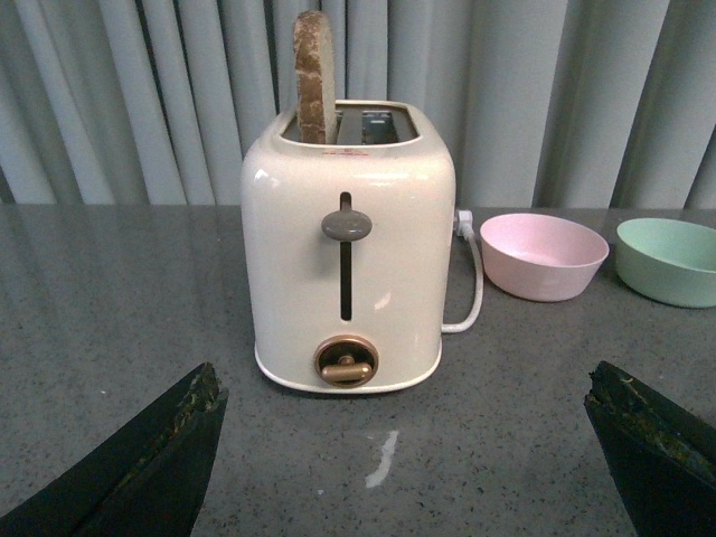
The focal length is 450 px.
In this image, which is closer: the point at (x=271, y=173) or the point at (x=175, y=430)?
point at (x=175, y=430)

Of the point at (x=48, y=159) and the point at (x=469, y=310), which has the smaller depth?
point at (x=469, y=310)

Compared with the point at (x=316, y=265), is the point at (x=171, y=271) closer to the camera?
No

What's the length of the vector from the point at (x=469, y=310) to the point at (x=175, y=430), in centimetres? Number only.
34

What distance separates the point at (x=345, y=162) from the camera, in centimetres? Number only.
23

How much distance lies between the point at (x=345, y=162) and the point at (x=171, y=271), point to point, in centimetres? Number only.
30

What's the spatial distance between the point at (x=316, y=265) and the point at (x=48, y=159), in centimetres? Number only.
56

